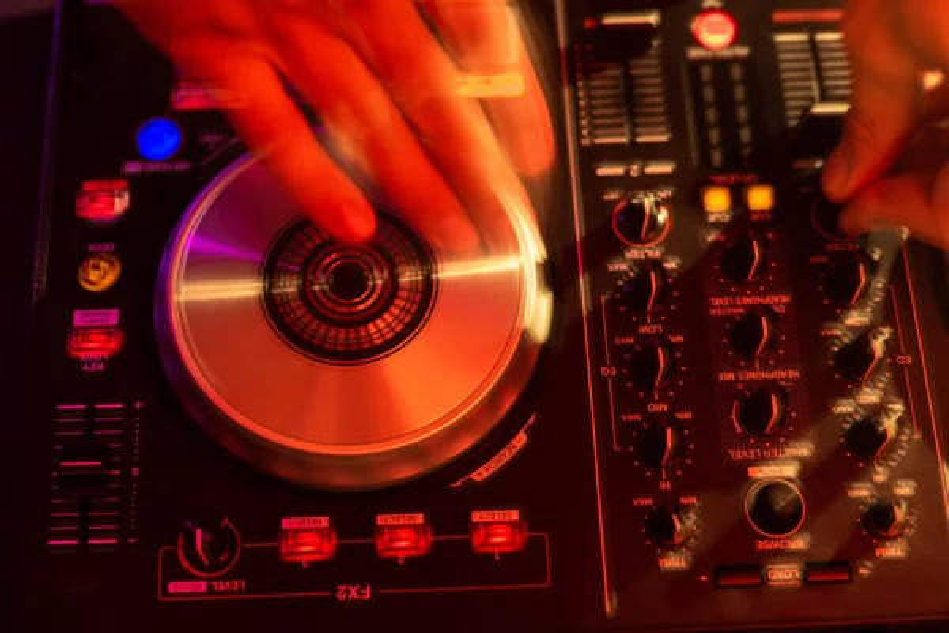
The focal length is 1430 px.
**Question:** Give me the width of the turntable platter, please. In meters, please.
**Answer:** 0.148

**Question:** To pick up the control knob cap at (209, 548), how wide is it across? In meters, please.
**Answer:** 0.023

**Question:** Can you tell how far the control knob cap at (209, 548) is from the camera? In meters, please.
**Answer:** 0.536

